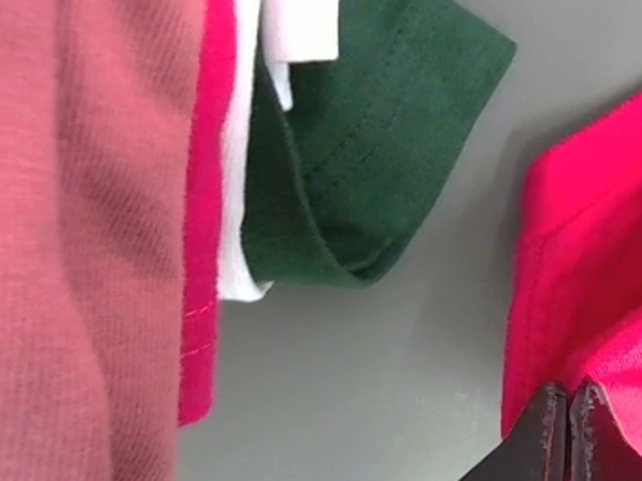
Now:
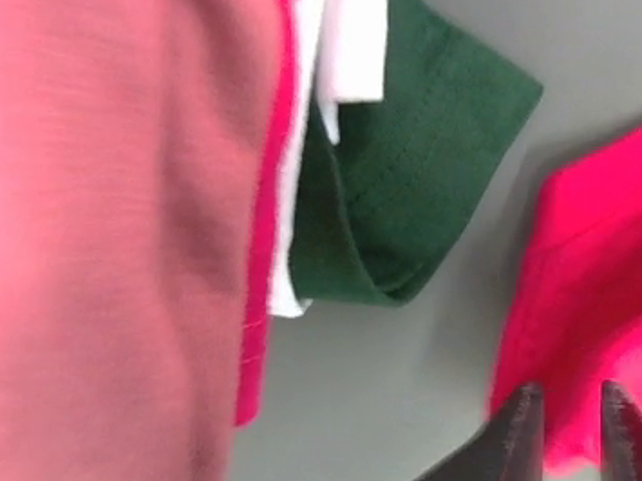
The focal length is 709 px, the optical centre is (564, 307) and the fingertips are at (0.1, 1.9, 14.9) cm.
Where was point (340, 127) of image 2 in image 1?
[293, 91]
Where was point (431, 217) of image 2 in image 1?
[397, 189]
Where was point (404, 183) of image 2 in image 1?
[367, 152]
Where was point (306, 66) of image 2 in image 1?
[246, 19]
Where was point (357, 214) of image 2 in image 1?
[316, 187]
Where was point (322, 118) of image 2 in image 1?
[272, 81]
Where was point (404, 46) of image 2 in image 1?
[361, 1]
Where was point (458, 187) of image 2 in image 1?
[426, 155]
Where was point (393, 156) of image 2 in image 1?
[353, 123]
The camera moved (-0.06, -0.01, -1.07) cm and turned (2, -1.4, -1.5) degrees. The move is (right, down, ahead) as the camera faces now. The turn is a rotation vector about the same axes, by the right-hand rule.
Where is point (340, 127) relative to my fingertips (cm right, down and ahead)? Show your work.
Match in image 1: (293, 91)
Lens distortion: small, but the shift is too small to rely on once the turn is undone
Depth ≈ 14.7 cm
Right of the camera = (x − centre x) × depth / focal length = (340 − 564) × 14.7 / 709 = -4.6 cm
Down from the camera = (y − centre y) × depth / focal length = (127 − 307) × 14.7 / 709 = -3.7 cm
From the fingertips = (right, down, depth) − fingertips = (-4.6, -3.7, 14.7) − (0.1, 1.9, 14.9) = (-4.7, -5.6, -0.2) cm
Between the fingers? no
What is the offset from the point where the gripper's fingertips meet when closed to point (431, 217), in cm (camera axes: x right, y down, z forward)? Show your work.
Match in image 1: (397, 189)
Lens distortion: small
Without the rotation = (397, 189) rotated by (-2, 1.4, 1.5) degrees = (419, 211)
Parallax in x = 419 − 431 = -12 px
Pixels from centre = 419 − 564 = -145 px
Depth = (focal length × move right − pixels from centre × move ahead) / parallax = (709 × (-0.06) − (-145) × (-1.07)) / (-12) = (-42.54 − 155.15) / (-12) = -197.69 / (-12) = 16.5 cm
Right of the camera = (x − centre x) × depth / focal length = (431 − 564) × 16.5 / 709 = -3.1 cm
Down from the camera = (y − centre y) × depth / focal length = (217 − 307) × 16.5 / 709 = -2.1 cm
From the fingertips = (right, down, depth) − fingertips = (-3.1, -2.1, 16.5) − (0.1, 1.9, 14.9) = (-3.2, -4.0, 1.6) cm
Between the fingers? no
